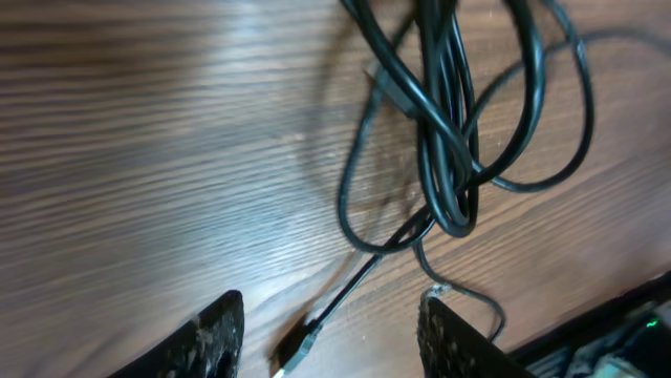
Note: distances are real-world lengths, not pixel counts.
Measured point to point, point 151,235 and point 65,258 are 3 cm apart.
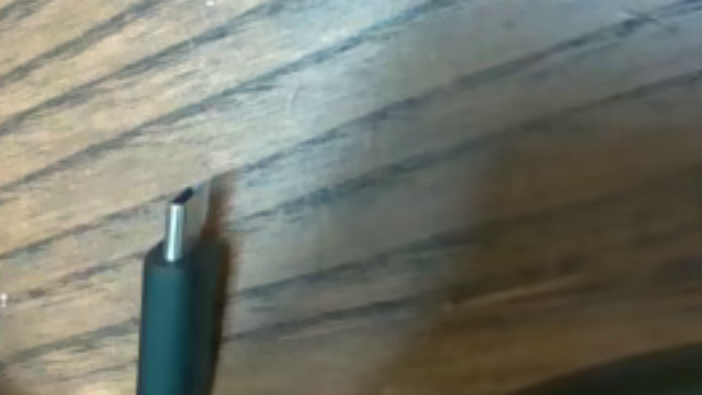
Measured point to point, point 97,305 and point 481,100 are 5 cm apart.
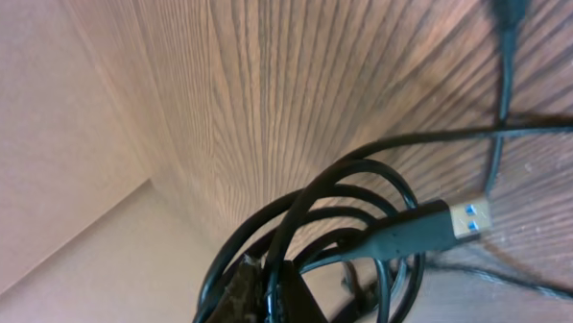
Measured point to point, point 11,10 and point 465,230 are 46 cm apart.
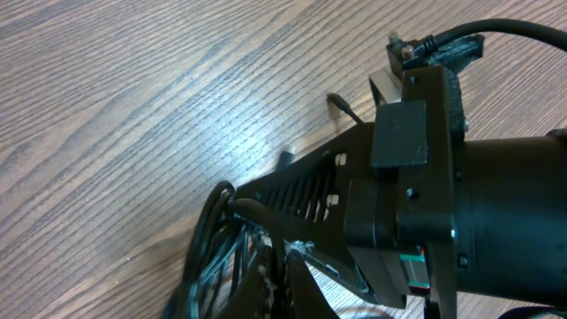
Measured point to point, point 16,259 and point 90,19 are 20 cm apart.
